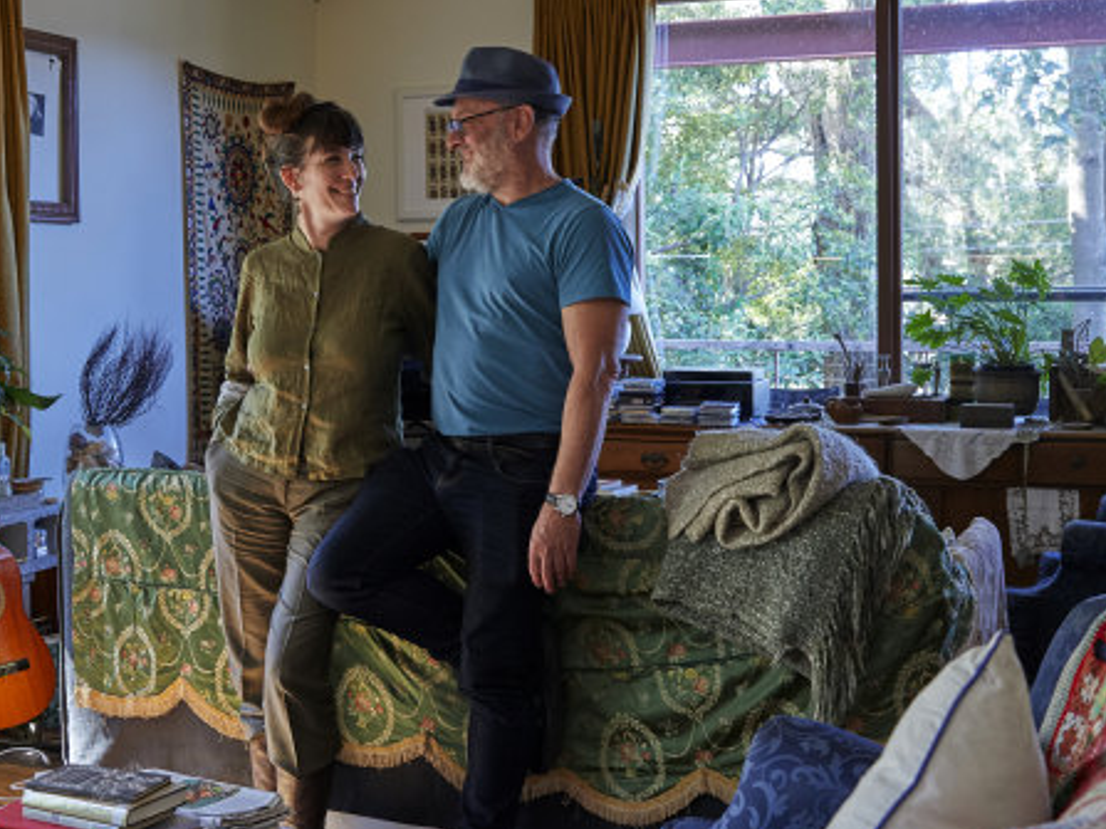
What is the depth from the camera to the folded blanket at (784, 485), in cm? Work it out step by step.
Edges: (665, 497), (878, 472)
Physical span across the view ≈ 38.0 cm
Span in the image = √((878 - 665)² + (497 - 472)²) = 214 px
Focal length ≈ 1580 px
Depth = focal length · physical span / span in the image = 1580 · 38.0 / 214 = 280.6 cm
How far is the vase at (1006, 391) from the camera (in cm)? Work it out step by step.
Edges: (973, 389), (1039, 389)
Physical span across the view ≈ 24.0 cm
Span in the image = 1039 - 973 = 66 px
Depth = focal length · physical span / span in the image = 1580 · 24.0 / 66 = 574.5 cm
